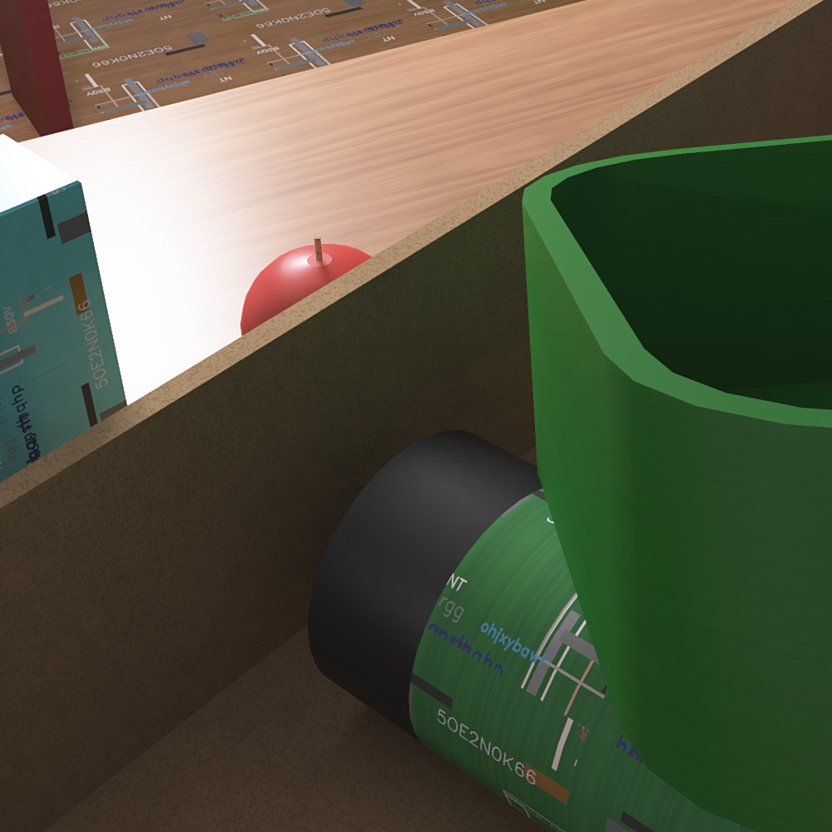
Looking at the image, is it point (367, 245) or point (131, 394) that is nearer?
point (131, 394)

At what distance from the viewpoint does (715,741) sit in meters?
0.265

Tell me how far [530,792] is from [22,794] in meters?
0.147

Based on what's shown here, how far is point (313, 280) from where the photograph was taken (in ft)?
1.826

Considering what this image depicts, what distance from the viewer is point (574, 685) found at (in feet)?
1.212

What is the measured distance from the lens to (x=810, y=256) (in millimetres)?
454

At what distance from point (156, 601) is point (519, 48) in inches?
20.66

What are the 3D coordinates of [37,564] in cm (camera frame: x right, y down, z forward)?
(-10.0, 3.9, 38.7)

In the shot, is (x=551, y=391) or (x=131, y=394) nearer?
(x=551, y=391)

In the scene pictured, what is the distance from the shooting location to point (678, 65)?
2.730ft

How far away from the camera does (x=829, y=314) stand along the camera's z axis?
0.461 metres

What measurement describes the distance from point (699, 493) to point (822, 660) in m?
0.034

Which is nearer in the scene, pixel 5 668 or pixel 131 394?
pixel 5 668

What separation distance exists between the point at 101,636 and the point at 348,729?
0.087 meters

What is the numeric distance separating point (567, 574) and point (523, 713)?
38mm

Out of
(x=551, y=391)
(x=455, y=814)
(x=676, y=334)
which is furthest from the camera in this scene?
(x=676, y=334)

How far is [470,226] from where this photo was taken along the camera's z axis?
474mm

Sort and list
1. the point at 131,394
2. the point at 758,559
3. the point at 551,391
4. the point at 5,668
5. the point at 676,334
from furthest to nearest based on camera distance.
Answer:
1. the point at 131,394
2. the point at 676,334
3. the point at 5,668
4. the point at 551,391
5. the point at 758,559

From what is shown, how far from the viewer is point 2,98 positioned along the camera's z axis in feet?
9.576

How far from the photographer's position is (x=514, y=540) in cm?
39.6

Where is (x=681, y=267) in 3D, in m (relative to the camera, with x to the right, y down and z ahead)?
(0.082, -0.046, 0.453)

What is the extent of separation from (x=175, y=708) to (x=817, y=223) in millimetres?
249

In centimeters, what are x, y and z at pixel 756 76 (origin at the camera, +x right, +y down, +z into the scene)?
(13.5, -13.5, 58.1)
